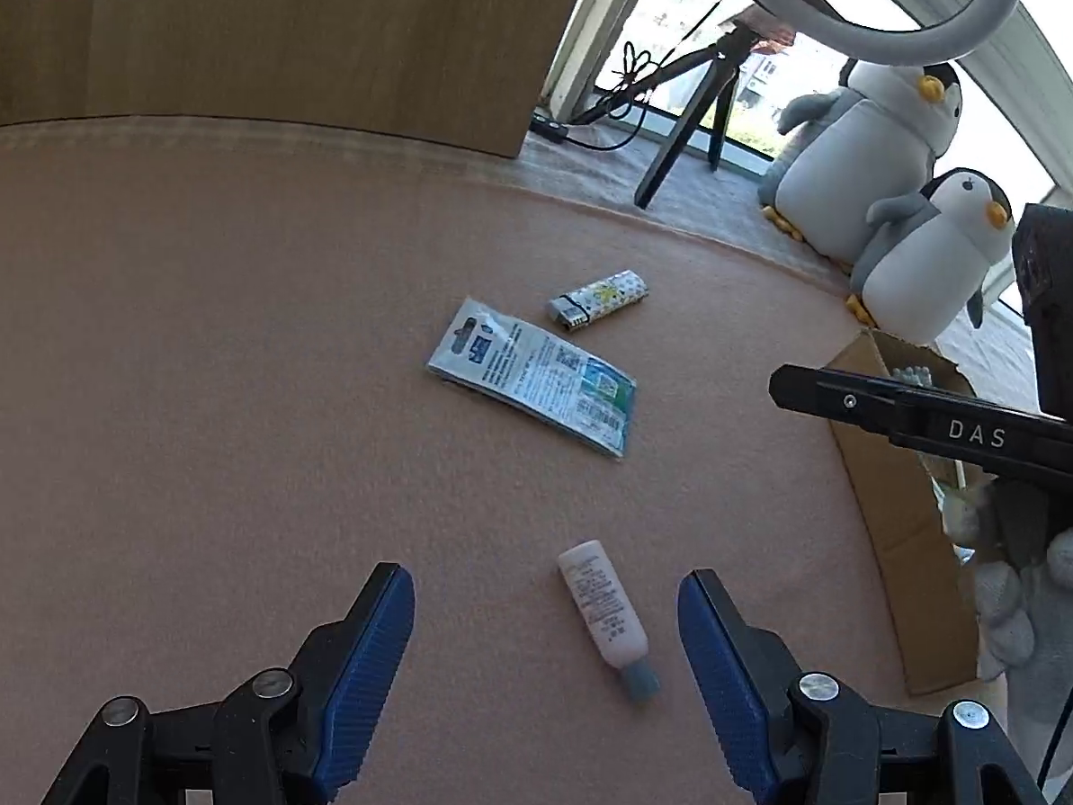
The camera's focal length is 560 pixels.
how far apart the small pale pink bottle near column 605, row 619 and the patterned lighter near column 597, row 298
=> I'd say 19.8 cm.
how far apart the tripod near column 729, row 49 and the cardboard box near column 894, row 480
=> I'd say 38.1 cm.
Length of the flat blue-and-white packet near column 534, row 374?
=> around 11.0 cm
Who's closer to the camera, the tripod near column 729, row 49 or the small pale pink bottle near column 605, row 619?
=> The small pale pink bottle.
